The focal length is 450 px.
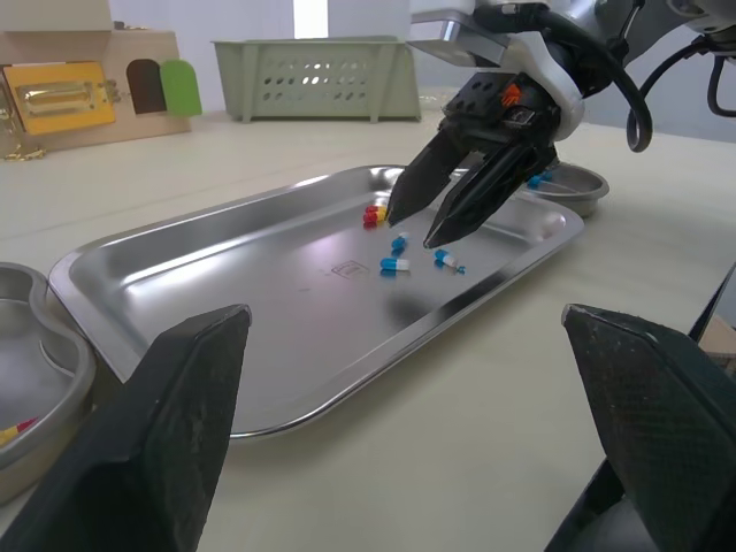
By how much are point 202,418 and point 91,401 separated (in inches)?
5.71

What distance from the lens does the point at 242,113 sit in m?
0.72

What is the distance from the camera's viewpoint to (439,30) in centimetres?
21.0

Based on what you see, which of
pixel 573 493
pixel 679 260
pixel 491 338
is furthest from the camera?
pixel 679 260

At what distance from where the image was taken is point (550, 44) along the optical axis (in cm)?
23.6

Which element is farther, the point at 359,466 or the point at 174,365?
the point at 359,466

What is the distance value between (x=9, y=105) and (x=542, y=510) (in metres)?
0.66

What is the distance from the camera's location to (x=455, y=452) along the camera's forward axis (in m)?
0.17

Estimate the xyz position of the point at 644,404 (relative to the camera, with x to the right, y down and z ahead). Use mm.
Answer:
(44, 22, 73)

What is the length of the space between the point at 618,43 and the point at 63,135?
614 millimetres

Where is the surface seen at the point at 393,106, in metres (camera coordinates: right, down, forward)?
(0.031, -0.262, 0.717)

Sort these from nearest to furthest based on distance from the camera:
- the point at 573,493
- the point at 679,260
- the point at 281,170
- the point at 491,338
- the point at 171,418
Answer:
the point at 171,418 < the point at 573,493 < the point at 491,338 < the point at 679,260 < the point at 281,170

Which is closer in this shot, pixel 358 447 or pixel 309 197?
pixel 358 447

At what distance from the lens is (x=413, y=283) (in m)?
0.28

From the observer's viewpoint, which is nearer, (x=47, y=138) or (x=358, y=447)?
(x=358, y=447)

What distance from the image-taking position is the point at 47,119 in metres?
0.54

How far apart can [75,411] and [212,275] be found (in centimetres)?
12.9

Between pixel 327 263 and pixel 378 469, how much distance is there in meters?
0.16

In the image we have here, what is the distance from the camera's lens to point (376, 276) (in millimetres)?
291

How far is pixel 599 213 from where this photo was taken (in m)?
0.39

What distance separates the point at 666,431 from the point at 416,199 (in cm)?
23.1

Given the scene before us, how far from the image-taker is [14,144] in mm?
535

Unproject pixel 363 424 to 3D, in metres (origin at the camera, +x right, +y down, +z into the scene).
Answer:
(-0.004, 0.062, 0.183)
